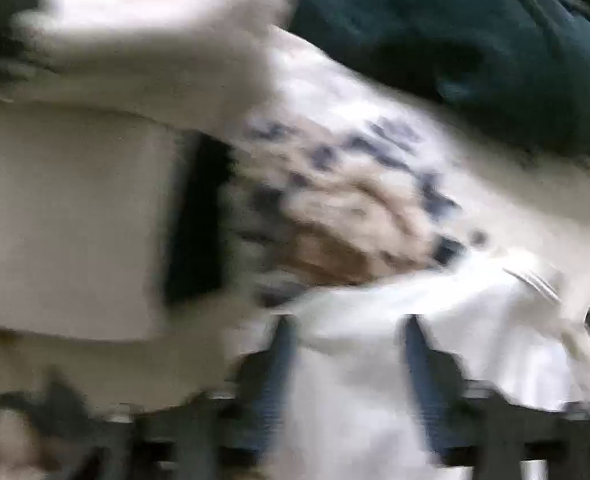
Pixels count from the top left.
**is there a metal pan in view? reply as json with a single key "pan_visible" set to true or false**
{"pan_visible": false}

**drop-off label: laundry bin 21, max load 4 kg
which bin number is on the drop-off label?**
The label says bin 21.

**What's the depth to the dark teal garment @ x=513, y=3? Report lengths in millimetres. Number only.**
173

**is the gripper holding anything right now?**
nothing clearly held, fingers apart

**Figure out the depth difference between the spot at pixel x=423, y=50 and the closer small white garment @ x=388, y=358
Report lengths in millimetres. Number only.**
57

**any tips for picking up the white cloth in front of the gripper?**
pinch a raised fold, lift slowly

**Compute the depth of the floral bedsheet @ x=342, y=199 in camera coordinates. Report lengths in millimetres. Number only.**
210

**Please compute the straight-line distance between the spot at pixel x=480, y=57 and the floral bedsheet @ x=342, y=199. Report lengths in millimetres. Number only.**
152

